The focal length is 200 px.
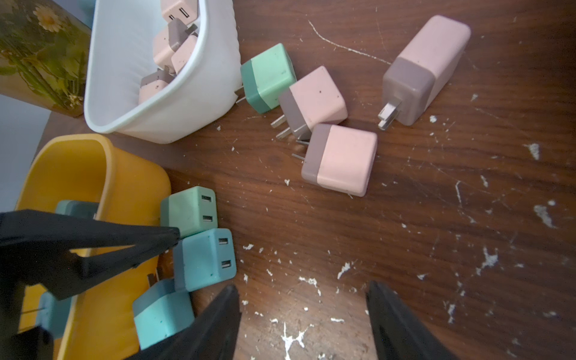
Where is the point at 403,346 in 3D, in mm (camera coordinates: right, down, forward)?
(34, 49, 64)

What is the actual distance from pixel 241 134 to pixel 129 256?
0.14 meters

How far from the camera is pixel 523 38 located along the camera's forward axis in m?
0.14

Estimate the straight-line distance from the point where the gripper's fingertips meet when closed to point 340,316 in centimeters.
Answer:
7.1

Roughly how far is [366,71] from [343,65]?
2.4cm

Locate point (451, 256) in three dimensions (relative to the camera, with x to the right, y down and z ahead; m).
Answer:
(0.100, 0.045, 0.130)

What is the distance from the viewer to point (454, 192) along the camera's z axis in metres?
0.14

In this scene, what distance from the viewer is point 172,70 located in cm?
26.8

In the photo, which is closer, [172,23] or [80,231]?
[80,231]

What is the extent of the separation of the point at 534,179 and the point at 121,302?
323 mm

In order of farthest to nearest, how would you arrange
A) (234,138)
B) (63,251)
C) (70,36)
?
(70,36), (234,138), (63,251)

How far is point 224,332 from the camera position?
8.2 cm

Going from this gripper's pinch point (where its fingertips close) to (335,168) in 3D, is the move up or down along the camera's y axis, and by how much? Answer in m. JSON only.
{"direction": "up", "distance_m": 0.059}

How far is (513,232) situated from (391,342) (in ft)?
0.36

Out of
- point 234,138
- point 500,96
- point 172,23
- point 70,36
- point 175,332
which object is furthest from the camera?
point 70,36

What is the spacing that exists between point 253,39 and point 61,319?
1.135ft

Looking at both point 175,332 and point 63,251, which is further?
point 175,332

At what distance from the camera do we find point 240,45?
0.846 ft

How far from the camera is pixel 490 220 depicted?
127 mm

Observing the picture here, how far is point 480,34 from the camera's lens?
6.10 inches

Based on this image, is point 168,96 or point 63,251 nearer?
point 63,251

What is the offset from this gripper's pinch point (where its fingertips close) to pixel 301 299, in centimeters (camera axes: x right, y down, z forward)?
(0.3, 3.5, 6.2)

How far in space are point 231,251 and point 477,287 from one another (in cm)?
18.0

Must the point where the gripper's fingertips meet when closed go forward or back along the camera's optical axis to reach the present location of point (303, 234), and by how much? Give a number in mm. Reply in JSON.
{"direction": "forward", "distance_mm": 74}

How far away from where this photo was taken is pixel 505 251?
12.1 cm

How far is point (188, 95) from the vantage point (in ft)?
0.58

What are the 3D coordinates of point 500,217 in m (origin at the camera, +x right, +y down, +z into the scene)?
(0.127, 0.021, 0.125)
